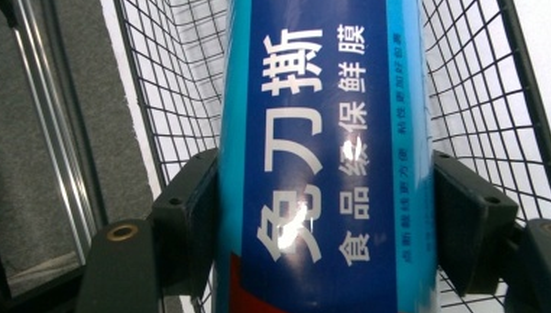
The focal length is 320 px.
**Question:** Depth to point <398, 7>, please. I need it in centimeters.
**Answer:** 7 cm.

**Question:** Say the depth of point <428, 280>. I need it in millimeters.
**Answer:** 66 mm.

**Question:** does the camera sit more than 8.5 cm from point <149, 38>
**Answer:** Yes.

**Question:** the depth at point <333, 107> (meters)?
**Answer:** 0.07 m.

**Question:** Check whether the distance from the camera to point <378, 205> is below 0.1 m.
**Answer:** Yes.

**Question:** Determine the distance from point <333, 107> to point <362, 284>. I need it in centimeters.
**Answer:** 4 cm.

